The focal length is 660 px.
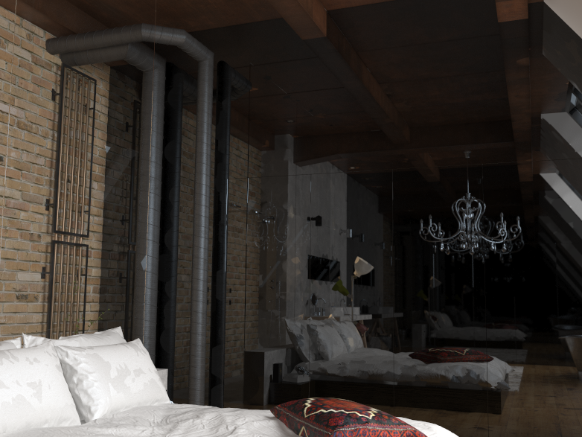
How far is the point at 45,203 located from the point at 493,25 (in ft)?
11.3

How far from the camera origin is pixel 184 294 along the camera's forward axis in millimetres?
5605

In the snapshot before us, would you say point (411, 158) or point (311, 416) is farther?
point (411, 158)

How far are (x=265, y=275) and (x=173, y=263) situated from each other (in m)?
0.87

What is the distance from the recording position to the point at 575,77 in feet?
15.6

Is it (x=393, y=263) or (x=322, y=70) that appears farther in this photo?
(x=322, y=70)

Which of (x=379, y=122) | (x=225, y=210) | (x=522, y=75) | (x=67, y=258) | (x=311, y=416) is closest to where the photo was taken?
(x=311, y=416)

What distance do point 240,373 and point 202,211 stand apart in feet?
4.43

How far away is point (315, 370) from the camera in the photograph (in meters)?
5.14

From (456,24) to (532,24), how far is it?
541mm

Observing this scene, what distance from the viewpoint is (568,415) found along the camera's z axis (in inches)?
177

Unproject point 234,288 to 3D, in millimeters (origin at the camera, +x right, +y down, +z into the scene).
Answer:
(-473, 580, 5457)

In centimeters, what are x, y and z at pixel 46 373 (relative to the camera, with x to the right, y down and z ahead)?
(-109, 69, 289)

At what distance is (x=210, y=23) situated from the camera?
572 cm

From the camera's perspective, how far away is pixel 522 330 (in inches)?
184

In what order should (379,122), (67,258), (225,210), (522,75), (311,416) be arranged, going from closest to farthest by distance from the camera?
(311,416), (67,258), (522,75), (379,122), (225,210)

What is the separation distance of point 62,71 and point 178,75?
2023mm

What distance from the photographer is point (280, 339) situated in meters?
5.26

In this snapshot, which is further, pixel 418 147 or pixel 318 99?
pixel 318 99

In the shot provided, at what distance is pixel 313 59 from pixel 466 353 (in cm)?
261

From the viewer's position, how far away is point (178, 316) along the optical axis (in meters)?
5.60

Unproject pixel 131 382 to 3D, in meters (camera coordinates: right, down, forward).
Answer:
(-0.84, 0.86, 3.43)

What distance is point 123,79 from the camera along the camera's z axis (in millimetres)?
4549
